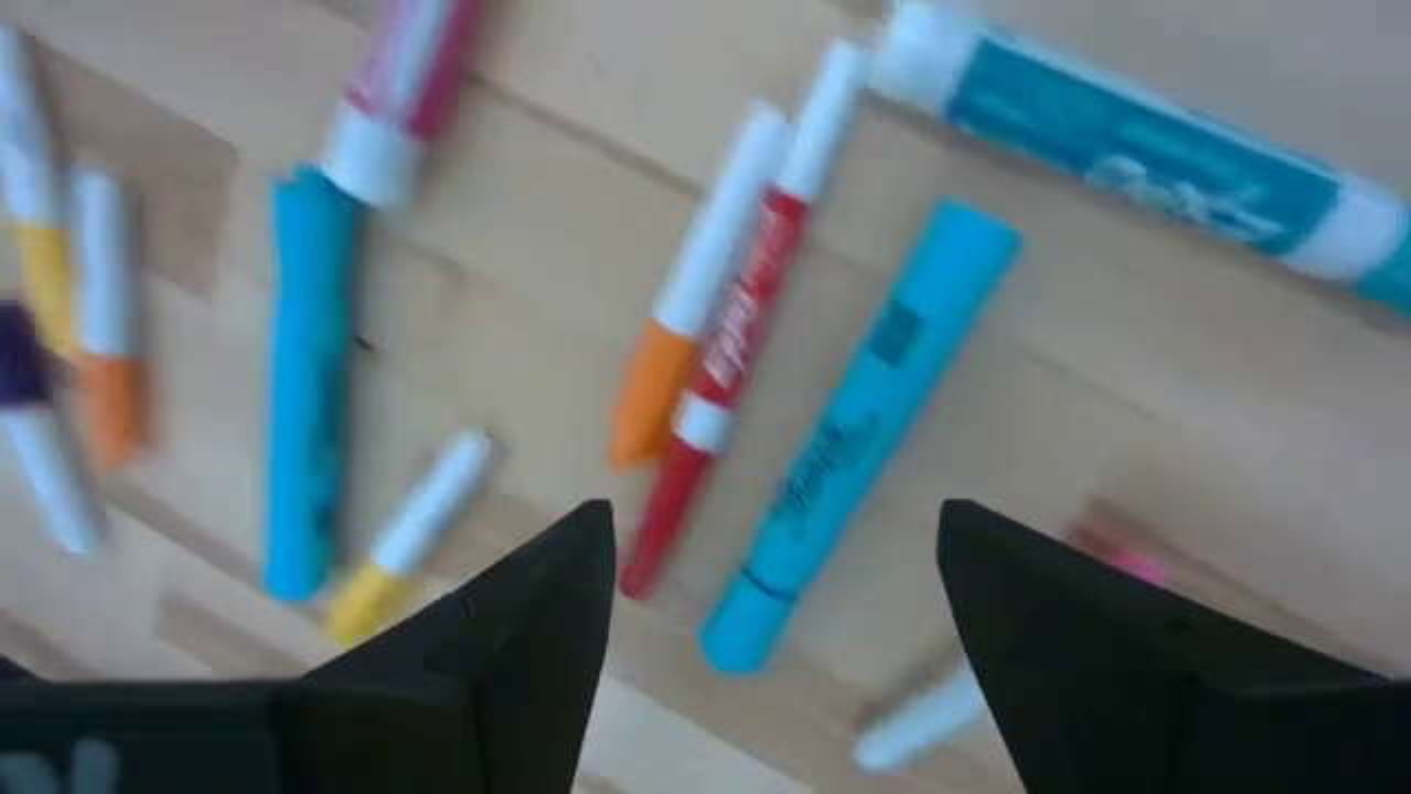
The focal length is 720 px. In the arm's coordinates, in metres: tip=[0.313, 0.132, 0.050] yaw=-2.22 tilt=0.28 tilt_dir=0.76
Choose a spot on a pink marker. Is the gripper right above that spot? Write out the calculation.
Pink marker: at (400, 98)
Spot straight below the gripper: (818, 420)
Error right in the picture ≈ -0.093 m
Error up in the picture ≈ 0.066 m
Picture right, in the arm's axes = (cos(yaw), sin(yaw)) = (cos(-2.22), sin(-2.22)) = (-0.605, -0.797)
Picture up, in the arm's axes = (-sin(yaw), cos(yaw)) = (0.797, -0.605)
Move = error right · picture right + error up · picture up = -0.093 · (-0.605, -0.797) + 0.066 · (0.797, -0.605) = (0.109, 0.034) m
Target = tip + move = (0.313, 0.132) + (0.109, 0.034) = (0.422, 0.166) m
Length of the move = √(0.109² + 0.034²) = 0.114 m
Lined up (within 0.02 m)? 0.114 ≥ 0.02, so no
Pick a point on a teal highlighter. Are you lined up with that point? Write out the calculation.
Teal highlighter: at (966, 245)
Spot straight below the gripper: (818, 420)
Error right in the picture ≈ 0.027 m
Error up in the picture ≈ 0.038 m
Picture right, in the arm's axes = (cos(yaw), sin(yaw)) = (cos(-2.22), sin(-2.22)) = (-0.605, -0.797)
Picture up, in the arm's axes = (-sin(yaw), cos(yaw)) = (0.797, -0.605)
Move = error right · picture right + error up · picture up = 0.027 · (-0.605, -0.797) + 0.038 · (0.797, -0.605) = (0.014, -0.045) m
Target = tip + move = (0.313, 0.132) + (0.014, -0.045) = (0.327, 0.087) m
Length of the move = √(0.014² + (-0.045)²) = 0.047 m
Lined up (within 0.02 m)? 0.047 ≥ 0.02, so no
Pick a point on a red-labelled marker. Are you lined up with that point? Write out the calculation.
Red-labelled marker: at (830, 106)
Spot straight below the gripper: (818, 420)
Error right in the picture ≈ -0.001 m
Error up in the picture ≈ 0.063 m
Picture right, in the arm's axes = (cos(yaw), sin(yaw)) = (cos(-2.22), sin(-2.22)) = (-0.605, -0.797)
Picture up, in the arm's axes = (-sin(yaw), cos(yaw)) = (0.797, -0.605)
Move = error right · picture right + error up · picture up = -0.001 · (-0.605, -0.797) + 0.063 · (0.797, -0.605) = (0.051, -0.037) m
Target = tip + move = (0.313, 0.132) + (0.051, -0.037) = (0.364, 0.095) m
Length of the move = √(0.051² + (-0.037)²) = 0.063 m
Lined up (within 0.02 m)? 0.063 ≥ 0.02, so no
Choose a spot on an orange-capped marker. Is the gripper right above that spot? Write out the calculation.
Orange-capped marker: at (111, 331)
Spot straight below the gripper: (818, 420)
Error right in the picture ≈ -0.204 m
Error up in the picture ≈ 0.007 m
Picture right, in the arm's axes = (cos(yaw), sin(yaw)) = (cos(-2.22), sin(-2.22)) = (-0.605, -0.797)
Picture up, in the arm's axes = (-sin(yaw), cos(yaw)) = (0.797, -0.605)
Move = error right · picture right + error up · picture up = -0.204 · (-0.605, -0.797) + 0.007 · (0.797, -0.605) = (0.129, 0.158) m
Target = tip + move = (0.313, 0.132) + (0.129, 0.158) = (0.442, 0.290) m
Length of the move = √(0.129² + 0.158²) = 0.204 m
Lined up (within 0.02 m)? 0.204 ≥ 0.02, so no
